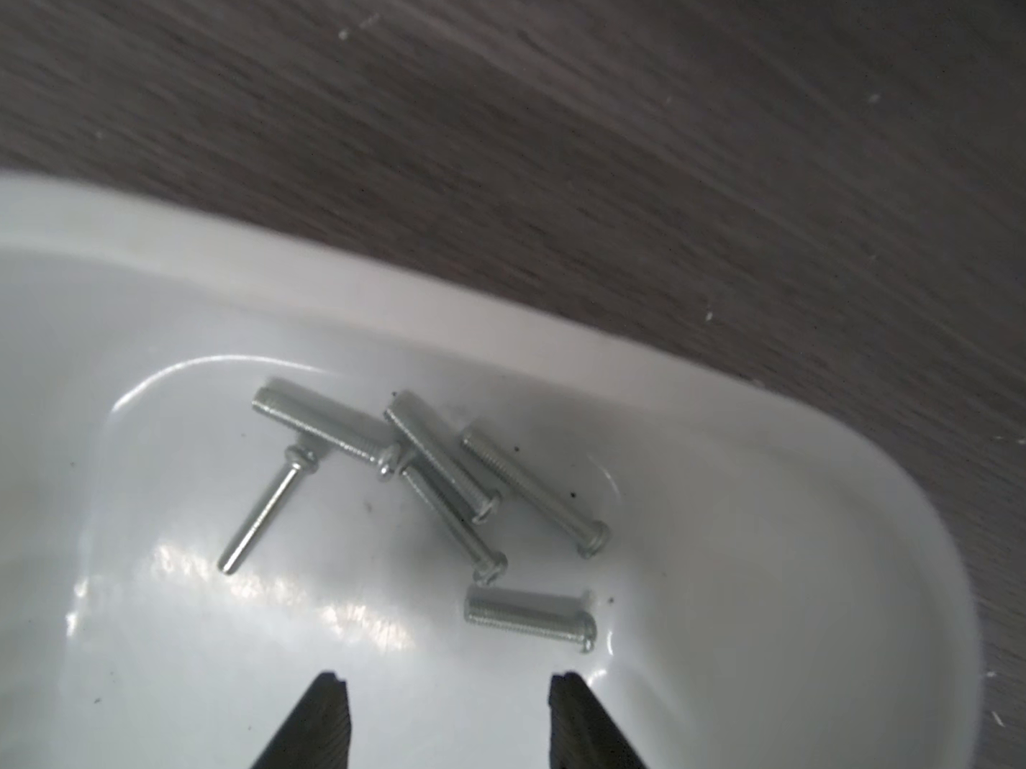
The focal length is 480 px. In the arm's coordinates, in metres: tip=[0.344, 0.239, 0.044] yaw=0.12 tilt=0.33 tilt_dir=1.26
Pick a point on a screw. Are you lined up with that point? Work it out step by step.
Screw: pixel (591, 534)
Spot straight below the gripper: (447, 612)
Offset right in the image ≈ 0.037 m
Offset up in the image ≈ 0.019 m
Image right, in the arm's axes = (cos(yaw), sin(yaw)) = (cos(0.12), sin(0.12)) = (0.993, 0.120)
Image up, in the arm's axes = (-sin(yaw), cos(yaw)) = (-0.120, 0.993)
Move = offset right × image right + offset up × image up = 0.037 × (0.993, 0.120) + 0.019 × (-0.120, 0.993) = (0.034, 0.023) m
Target = tip + move = (0.344, 0.239) + (0.034, 0.023) = (0.378, 0.262) m
Distance to move = √(0.034² + 0.023²) = 0.041 m
Lined up (within 0.02 m)? 0.041 ≥ 0.02, so no
